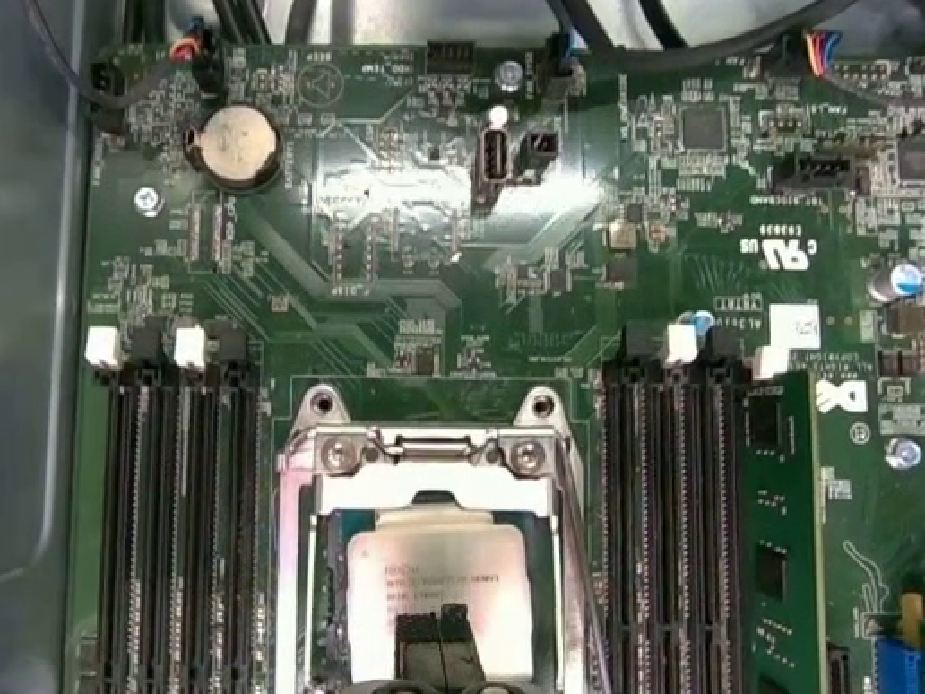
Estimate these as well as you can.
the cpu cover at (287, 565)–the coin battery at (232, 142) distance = 4.2 in
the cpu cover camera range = 6.9 in
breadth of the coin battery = 0.9 in
